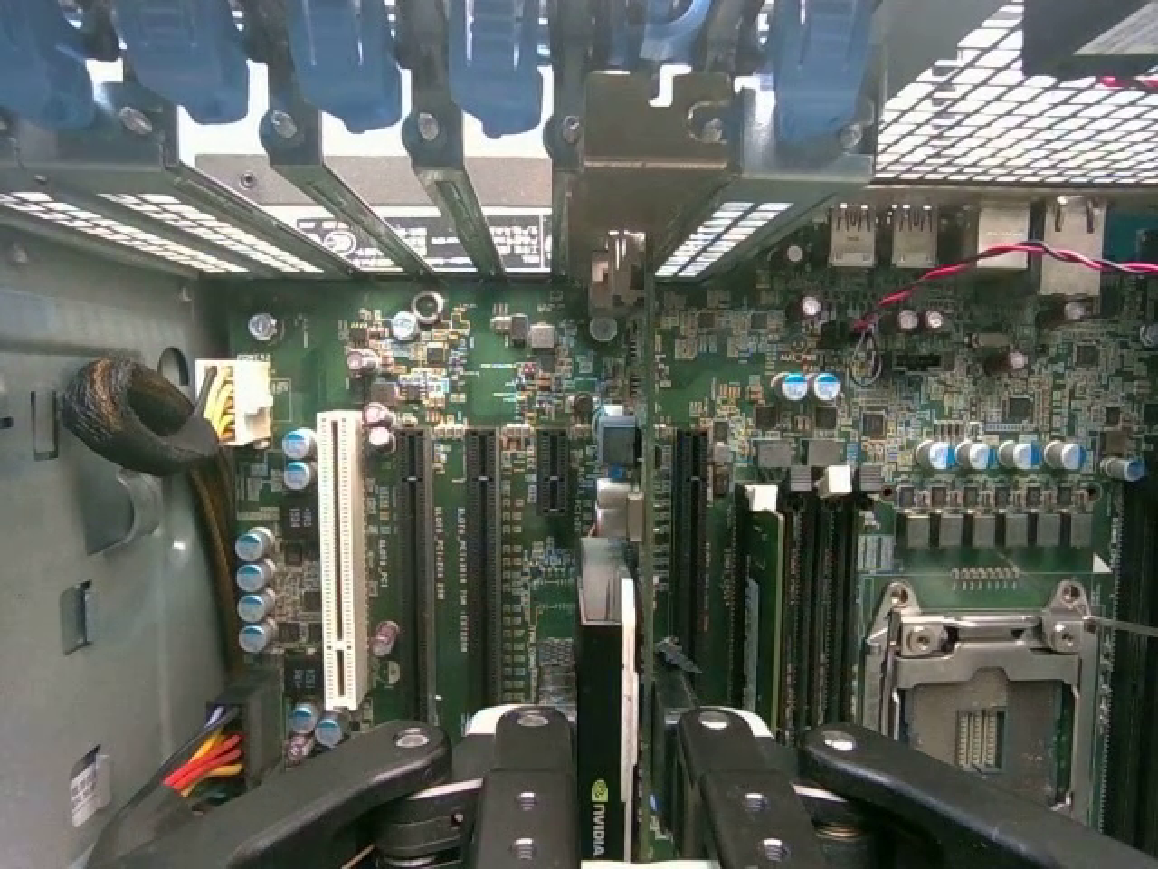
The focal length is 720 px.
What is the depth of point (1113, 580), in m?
0.224
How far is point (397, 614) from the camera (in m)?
0.215
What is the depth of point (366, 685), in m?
0.209
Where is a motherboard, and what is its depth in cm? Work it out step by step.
Pixel: (865, 533)
Opposite edges: (239, 577), (1120, 512)
Apparent size = √((1120 − 239)² + (577 − 512)²) = 883 px
Real size ≈ 27.1 cm
Depth = focal length × real size ÷ apparent size = 720 × 27.1 ÷ 883 = 22.1 cm
